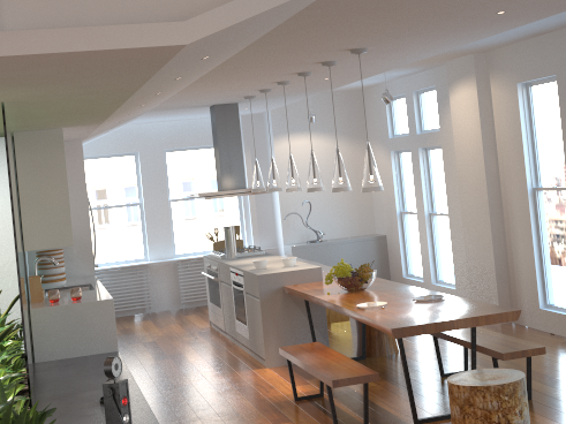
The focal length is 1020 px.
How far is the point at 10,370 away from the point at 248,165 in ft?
24.2

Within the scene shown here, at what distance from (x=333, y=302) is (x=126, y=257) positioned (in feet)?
21.3

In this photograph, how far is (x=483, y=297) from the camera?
10499mm

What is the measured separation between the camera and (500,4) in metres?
5.42

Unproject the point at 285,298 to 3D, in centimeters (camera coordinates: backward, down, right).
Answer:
(-922, 77, 2)

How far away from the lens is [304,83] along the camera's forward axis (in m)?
9.54

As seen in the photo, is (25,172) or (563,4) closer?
(563,4)

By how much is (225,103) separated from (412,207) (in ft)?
9.96

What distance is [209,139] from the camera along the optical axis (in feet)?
45.8

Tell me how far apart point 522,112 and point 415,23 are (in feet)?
12.8

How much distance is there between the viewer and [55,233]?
8.51 metres

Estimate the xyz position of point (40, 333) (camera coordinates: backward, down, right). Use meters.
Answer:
(-8.49, 0.99, -1.98)

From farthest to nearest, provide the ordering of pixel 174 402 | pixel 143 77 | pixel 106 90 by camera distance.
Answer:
pixel 174 402, pixel 106 90, pixel 143 77

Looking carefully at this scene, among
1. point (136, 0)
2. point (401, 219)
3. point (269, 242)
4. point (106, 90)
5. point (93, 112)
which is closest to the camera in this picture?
point (136, 0)

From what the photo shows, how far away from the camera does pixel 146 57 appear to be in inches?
164

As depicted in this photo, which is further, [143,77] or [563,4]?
[563,4]

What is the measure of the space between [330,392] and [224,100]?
15.7ft

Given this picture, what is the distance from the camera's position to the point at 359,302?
7669mm

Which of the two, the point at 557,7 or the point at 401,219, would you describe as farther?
the point at 401,219

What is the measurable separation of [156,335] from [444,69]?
441cm

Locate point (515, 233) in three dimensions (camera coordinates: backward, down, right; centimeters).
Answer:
(-990, 21, 226)

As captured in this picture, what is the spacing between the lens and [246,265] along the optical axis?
10.2 meters

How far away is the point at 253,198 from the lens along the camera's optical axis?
1402 cm
